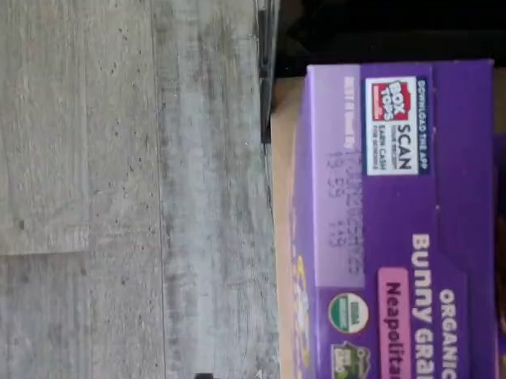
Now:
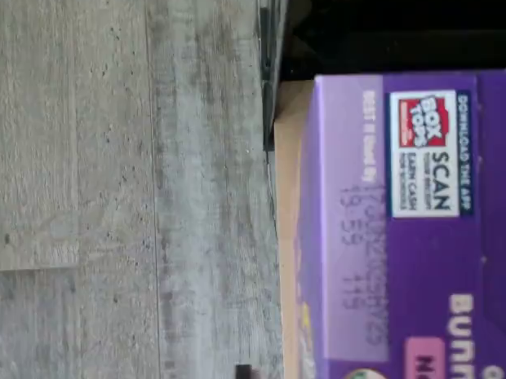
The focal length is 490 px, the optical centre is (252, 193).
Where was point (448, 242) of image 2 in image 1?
[409, 194]
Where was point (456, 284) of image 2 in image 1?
[416, 226]
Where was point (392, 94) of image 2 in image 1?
[367, 79]
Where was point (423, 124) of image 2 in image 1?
[391, 103]
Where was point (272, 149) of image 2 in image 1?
[269, 141]
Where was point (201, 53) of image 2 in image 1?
[203, 52]
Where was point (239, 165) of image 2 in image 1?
[238, 156]
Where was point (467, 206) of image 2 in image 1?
[424, 166]
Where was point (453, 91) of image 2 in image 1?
[414, 77]
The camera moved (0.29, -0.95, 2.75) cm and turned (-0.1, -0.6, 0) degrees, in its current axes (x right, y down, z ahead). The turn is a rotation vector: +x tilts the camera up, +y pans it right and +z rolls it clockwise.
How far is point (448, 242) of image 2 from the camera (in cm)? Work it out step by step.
Same point in image 1: (409, 194)
Lens distortion: small
Without the rotation = (409, 194) rotated by (0.1, 0.6, 0) degrees = (415, 193)
Parallax in y = 193 - 242 = -49 px
Pixels from centre = 193 - 193 = 0 px
Depth = (focal length * move down - pixels from centre * move ahead) / parallax = (490 * (-0.95) - 0 * 2.75) / (-49) = (-465.5 - 0) / (-49) = -465.5 / (-49) = 9.5 cm
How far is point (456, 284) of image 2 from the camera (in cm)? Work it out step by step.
Same point in image 1: (416, 226)
Lens distortion: small
Without the rotation = (416, 226) rotated by (0.1, 0.6, 0) degrees = (422, 225)
Parallax in y = 225 - 284 = -59 px
Pixels from centre = 225 - 193 = 32 px
Depth = (focal length * move down - pixels from centre * move ahead) / parallax = (490 * (-0.95) - 32 * 2.75) / (-59) = (-465.5 - 88) / (-59) = -553.5 / (-59) = 9.4 cm
